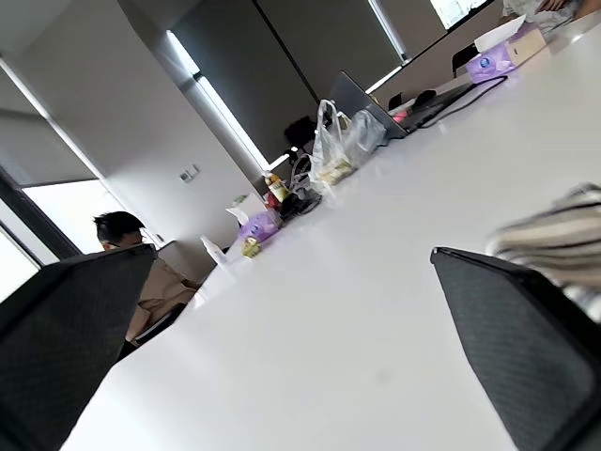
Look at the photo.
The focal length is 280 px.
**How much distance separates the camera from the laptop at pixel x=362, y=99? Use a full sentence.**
The laptop at pixel x=362, y=99 appears at a camera distance of 80.5 cm.

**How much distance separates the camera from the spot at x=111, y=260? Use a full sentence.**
The spot at x=111, y=260 appears at a camera distance of 7.4 cm.

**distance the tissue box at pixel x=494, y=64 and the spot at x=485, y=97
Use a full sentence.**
From the tissue box at pixel x=494, y=64 to the spot at x=485, y=97 it is 13.9 cm.

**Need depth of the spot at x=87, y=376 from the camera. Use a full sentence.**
The distance from the camera to the spot at x=87, y=376 comes out to 6.2 cm.

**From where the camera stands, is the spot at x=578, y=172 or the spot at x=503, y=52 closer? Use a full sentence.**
Out of the spot at x=578, y=172 and the spot at x=503, y=52, closest to the camera is the spot at x=578, y=172.

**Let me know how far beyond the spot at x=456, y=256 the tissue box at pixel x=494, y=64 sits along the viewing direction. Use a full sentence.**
In this image, the tissue box at pixel x=494, y=64 is behind the spot at x=456, y=256 by roughly 57.4 cm.

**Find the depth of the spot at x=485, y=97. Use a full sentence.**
The distance from the camera to the spot at x=485, y=97 is 59.3 cm.

